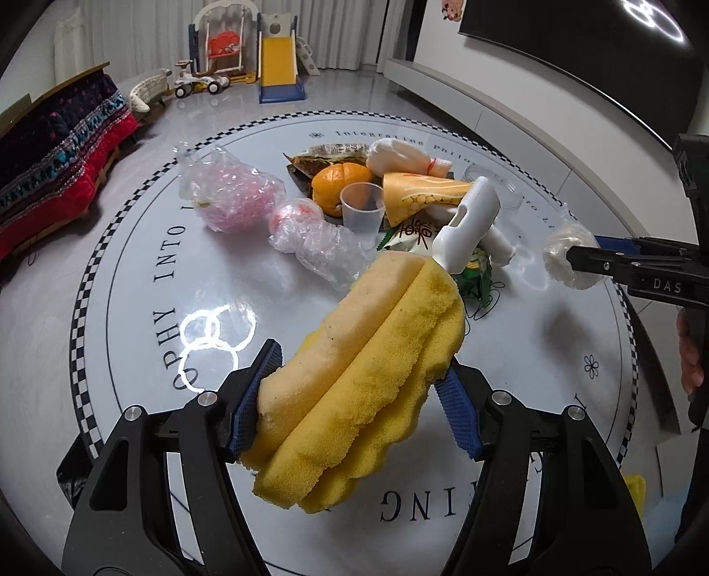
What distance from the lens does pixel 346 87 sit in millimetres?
2154

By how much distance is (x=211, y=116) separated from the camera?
58.28 inches

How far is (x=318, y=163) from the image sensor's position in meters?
0.292

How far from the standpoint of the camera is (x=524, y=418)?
6.2 centimetres

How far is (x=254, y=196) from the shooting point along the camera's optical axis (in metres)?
0.233

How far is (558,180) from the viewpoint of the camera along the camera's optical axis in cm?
92.5

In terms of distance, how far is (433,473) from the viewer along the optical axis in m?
0.153

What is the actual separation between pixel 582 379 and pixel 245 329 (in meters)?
0.338

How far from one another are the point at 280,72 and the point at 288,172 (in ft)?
7.792

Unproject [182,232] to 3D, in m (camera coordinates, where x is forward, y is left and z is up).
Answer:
(0.254, 0.190, 0.055)

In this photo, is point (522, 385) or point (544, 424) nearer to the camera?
point (544, 424)

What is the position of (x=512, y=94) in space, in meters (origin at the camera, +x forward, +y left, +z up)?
(1.193, -0.965, 1.170)

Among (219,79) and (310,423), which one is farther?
(219,79)

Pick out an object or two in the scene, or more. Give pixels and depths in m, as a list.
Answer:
- yellow sponge brush [355,381]: 0.082 m

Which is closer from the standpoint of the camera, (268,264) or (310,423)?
(310,423)

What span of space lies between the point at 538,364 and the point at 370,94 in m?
2.581

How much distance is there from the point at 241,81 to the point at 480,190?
314.2cm

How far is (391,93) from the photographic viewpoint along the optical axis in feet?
7.172
